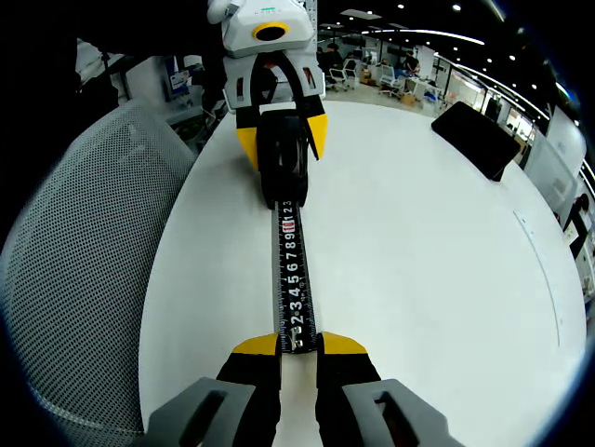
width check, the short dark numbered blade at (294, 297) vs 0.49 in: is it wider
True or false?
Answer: True
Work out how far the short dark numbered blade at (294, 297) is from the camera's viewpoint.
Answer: About 0.132 m
